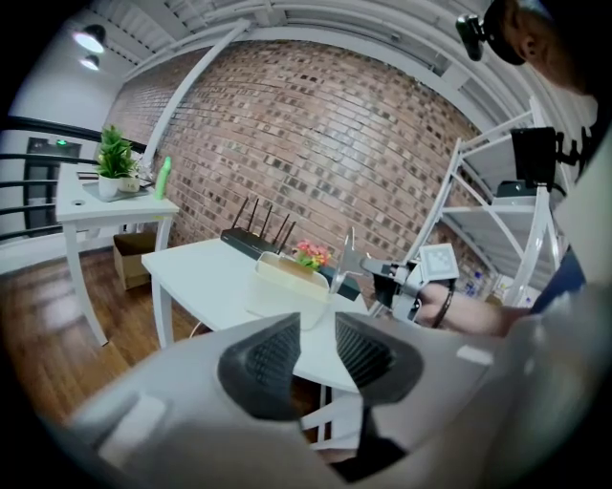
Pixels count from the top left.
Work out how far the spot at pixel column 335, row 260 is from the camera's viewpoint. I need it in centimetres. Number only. 81.3
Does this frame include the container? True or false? true
